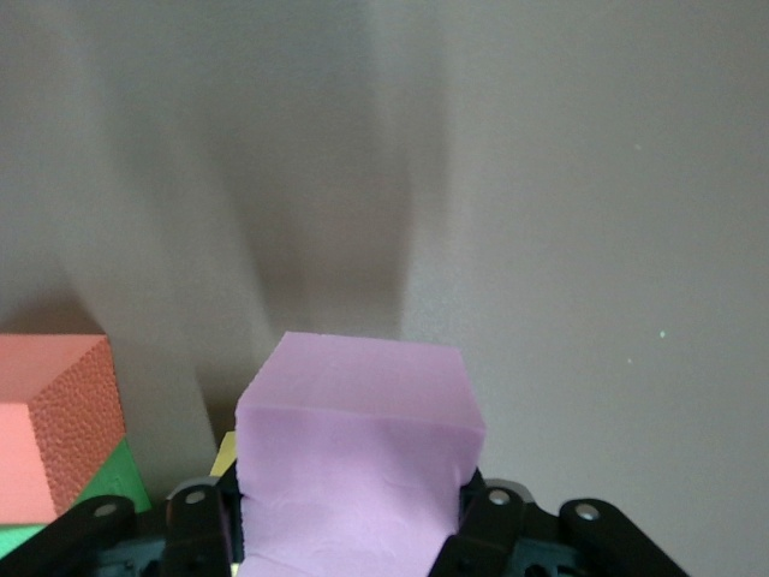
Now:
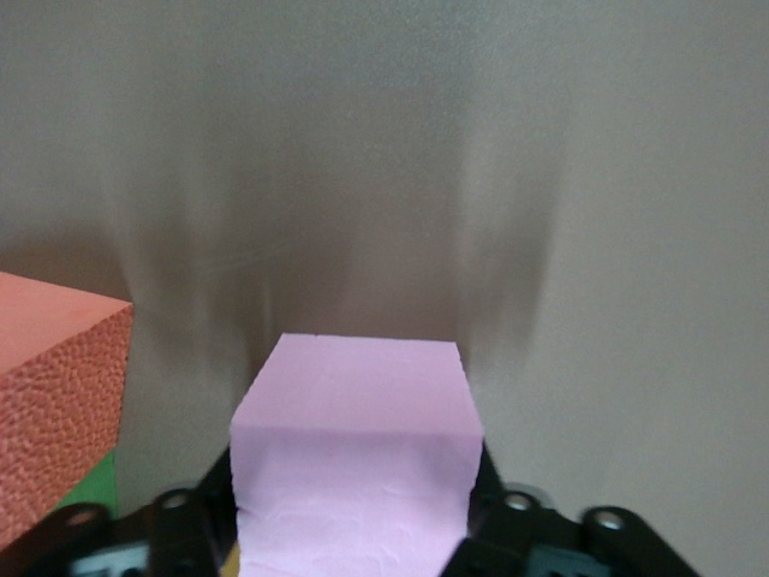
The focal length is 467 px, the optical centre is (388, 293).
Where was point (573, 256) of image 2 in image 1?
[403, 228]
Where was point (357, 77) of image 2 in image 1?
[210, 143]
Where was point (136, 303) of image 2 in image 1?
[109, 334]
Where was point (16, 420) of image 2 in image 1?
[46, 427]
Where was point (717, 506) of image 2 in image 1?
[568, 379]
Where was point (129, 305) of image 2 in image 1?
[104, 337]
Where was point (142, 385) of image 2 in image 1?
[131, 389]
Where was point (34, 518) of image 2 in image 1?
[78, 487]
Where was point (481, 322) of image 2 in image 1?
[352, 290]
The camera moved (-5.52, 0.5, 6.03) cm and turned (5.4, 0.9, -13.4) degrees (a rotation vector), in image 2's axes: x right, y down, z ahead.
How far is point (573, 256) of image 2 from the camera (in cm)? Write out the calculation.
In image 1: (403, 228)
Lens distortion: small
Without the rotation = (403, 228) rotated by (-5.4, -0.9, 13.4) degrees = (405, 276)
Disparity in x = 405 - 573 = -168 px
Pixels from centre = 405 - 388 = 17 px
Depth = (focal length * move right - pixels from centre * move ahead) / disparity = (467 * (-5.52) - 17 * 6.03) / (-168) = (-2577.84 - 102.51) / (-168) = -2680.35 / (-168) = 16.0 cm
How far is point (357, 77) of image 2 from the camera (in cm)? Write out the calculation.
In image 1: (210, 143)
Lens distortion: small
Without the rotation = (210, 143) rotated by (-5.4, -0.9, 13.4) degrees = (241, 153)
Disparity in x = 241 - 357 = -116 px
Pixels from centre = 241 - 388 = -147 px
Depth = (focal length * move right - pixels from centre * move ahead) / disparity = (467 * (-5.52) - (-147) * 6.03) / (-116) = (-2577.84 - (-886.41)) / (-116) = -1691.43 / (-116) = 14.6 cm
